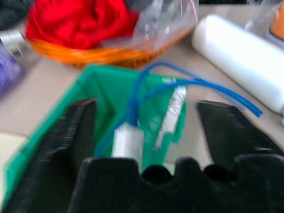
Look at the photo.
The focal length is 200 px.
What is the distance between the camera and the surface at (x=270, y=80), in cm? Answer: About 24.5 cm from the camera.
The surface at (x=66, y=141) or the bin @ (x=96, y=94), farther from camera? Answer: The bin @ (x=96, y=94) sits farther back.
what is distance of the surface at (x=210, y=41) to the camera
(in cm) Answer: 30.9 cm.
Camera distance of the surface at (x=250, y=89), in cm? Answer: The surface at (x=250, y=89) sits about 27.0 cm away.
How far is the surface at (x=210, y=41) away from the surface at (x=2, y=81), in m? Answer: Around 0.342 m.
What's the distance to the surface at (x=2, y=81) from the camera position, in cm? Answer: Its depth is about 31.5 cm.
